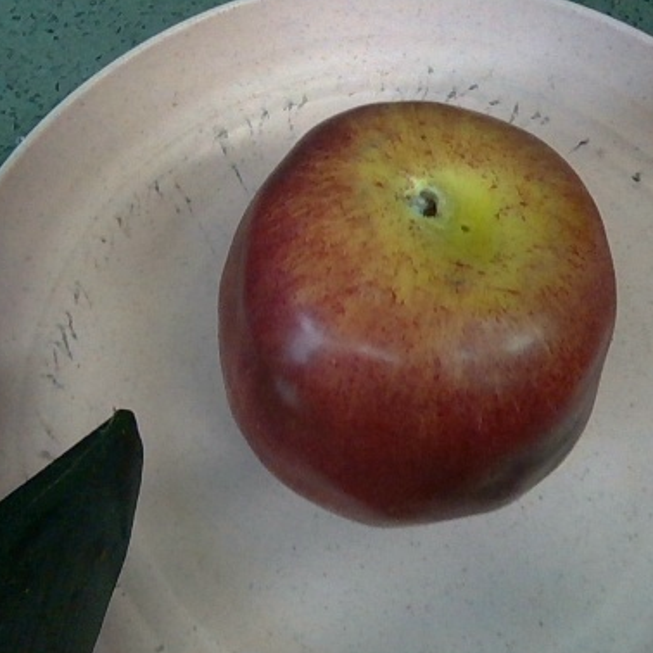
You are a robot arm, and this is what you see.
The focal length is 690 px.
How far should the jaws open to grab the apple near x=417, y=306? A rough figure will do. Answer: About 0.07 meters.
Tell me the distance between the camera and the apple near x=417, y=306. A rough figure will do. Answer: About 0.10 meters.
